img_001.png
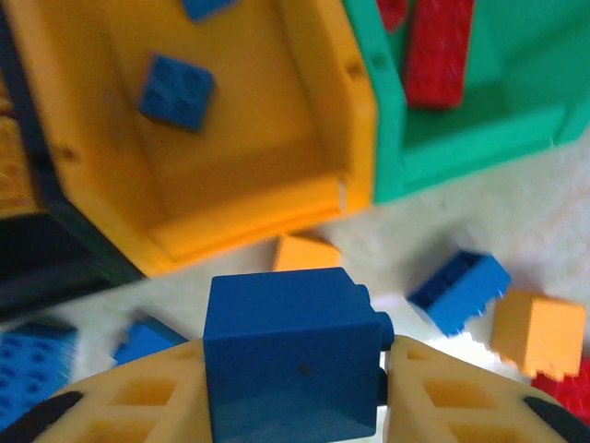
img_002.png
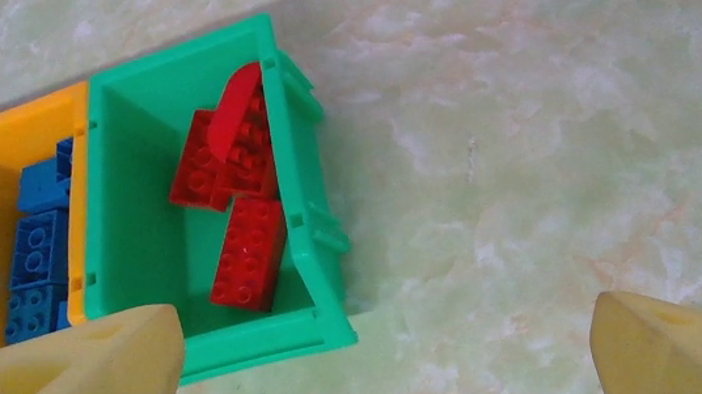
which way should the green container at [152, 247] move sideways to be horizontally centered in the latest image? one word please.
right
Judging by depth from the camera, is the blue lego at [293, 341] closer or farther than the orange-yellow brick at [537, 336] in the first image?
closer
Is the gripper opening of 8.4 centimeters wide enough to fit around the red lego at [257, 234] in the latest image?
yes
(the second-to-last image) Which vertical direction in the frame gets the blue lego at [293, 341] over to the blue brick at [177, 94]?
up
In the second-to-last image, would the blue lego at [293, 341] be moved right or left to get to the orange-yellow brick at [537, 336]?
right
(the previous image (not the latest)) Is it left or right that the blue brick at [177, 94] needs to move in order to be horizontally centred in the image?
right
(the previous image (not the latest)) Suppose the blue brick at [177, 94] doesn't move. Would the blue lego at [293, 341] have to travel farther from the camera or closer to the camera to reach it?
farther
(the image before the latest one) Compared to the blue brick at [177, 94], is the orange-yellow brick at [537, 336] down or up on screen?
down
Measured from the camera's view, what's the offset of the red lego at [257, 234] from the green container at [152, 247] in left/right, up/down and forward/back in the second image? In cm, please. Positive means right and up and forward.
[6.2, 0.8, 0.2]
